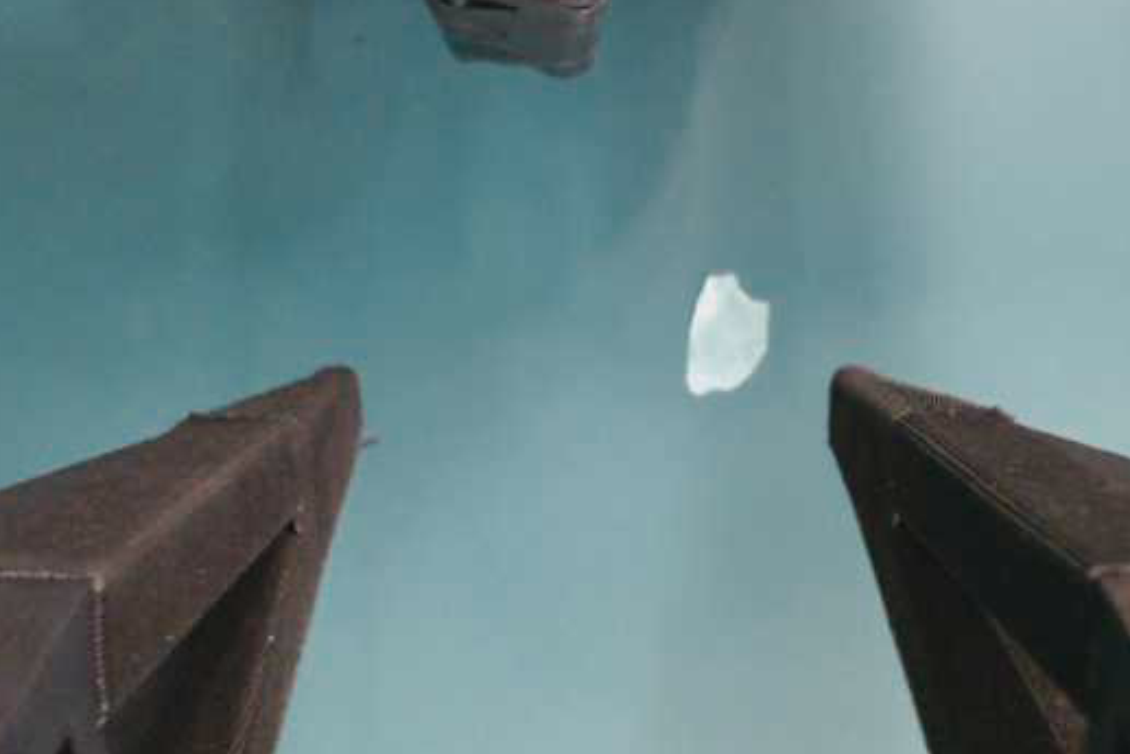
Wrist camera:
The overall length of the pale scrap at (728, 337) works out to 0.7 in.
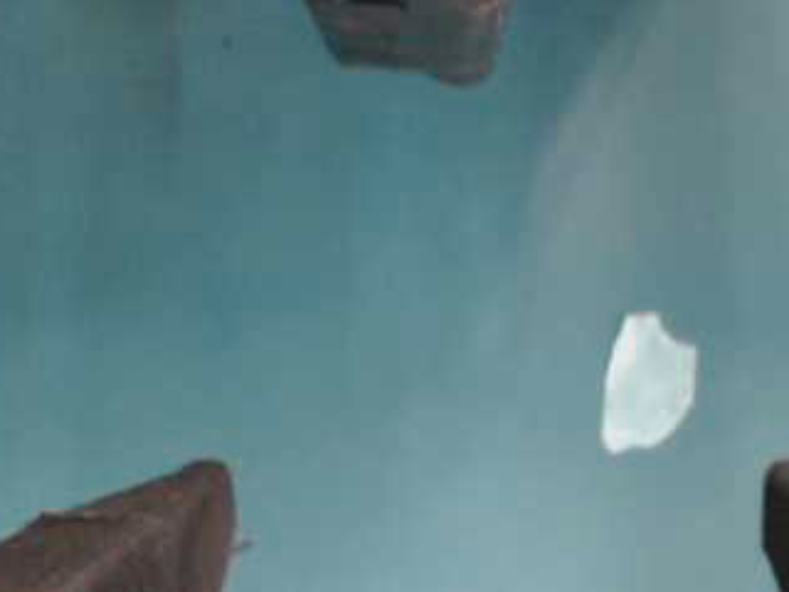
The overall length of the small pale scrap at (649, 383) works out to 0.7 in.
